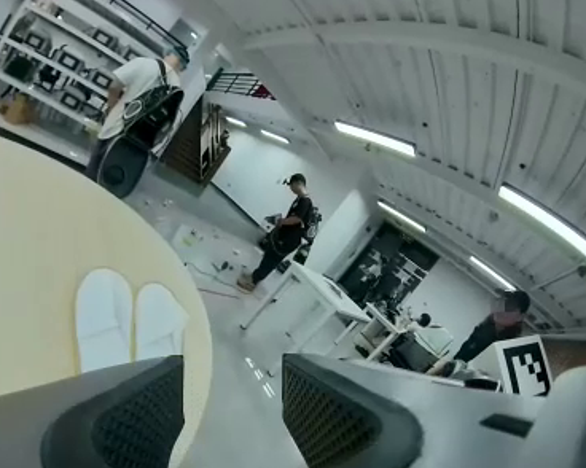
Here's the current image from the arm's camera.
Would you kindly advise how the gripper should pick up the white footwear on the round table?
Grip it gently by an edge.
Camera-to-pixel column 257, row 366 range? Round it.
1.8 metres
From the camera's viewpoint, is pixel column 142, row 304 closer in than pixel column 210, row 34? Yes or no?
Yes
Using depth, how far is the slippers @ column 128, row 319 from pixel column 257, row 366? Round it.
1.7 metres
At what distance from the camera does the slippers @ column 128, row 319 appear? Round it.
0.3 metres
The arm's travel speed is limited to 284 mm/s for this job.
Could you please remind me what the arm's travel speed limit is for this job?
284 mm/s.
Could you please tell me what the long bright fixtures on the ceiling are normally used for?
Lighting the room.
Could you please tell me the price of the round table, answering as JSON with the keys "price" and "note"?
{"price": null, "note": "The price can't be told from the photo."}
